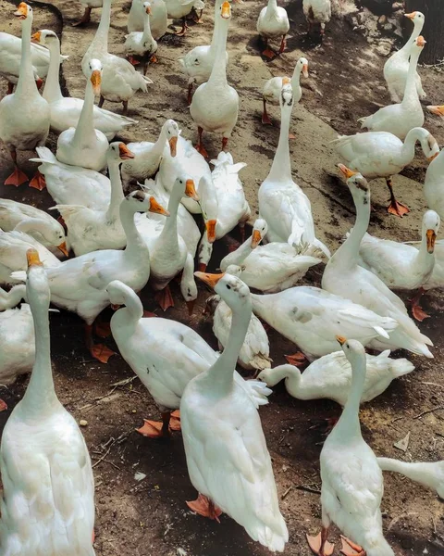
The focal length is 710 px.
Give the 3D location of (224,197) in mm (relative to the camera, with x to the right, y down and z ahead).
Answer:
(21, -740, 6559)

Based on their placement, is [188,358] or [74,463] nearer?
[74,463]

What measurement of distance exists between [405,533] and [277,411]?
1242 millimetres

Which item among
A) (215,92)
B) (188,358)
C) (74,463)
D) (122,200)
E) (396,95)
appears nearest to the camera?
(74,463)

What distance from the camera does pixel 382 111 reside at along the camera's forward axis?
328 inches

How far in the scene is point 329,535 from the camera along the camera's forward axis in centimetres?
448

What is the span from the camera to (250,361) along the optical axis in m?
5.24

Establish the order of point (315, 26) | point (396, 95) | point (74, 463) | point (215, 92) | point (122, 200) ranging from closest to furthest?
1. point (74, 463)
2. point (122, 200)
3. point (215, 92)
4. point (396, 95)
5. point (315, 26)

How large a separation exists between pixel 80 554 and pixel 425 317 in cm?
402

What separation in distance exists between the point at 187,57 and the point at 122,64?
1057 millimetres

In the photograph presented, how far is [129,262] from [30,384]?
1.52 metres

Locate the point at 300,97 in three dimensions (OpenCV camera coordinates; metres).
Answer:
(0.97, -2.23, 8.78)

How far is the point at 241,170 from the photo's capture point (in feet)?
25.1

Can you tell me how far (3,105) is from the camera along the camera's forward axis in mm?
6875

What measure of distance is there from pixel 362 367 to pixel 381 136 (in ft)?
12.7

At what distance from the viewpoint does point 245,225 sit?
7.03m

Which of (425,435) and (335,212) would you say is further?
(335,212)

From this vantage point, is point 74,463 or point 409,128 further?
point 409,128

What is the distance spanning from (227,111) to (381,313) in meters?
3.00

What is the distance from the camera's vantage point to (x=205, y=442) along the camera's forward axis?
13.6 feet

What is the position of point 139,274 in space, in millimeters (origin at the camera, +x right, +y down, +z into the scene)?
(-631, -25, 5406)

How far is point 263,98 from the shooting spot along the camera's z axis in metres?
8.75

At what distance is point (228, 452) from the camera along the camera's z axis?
408 cm
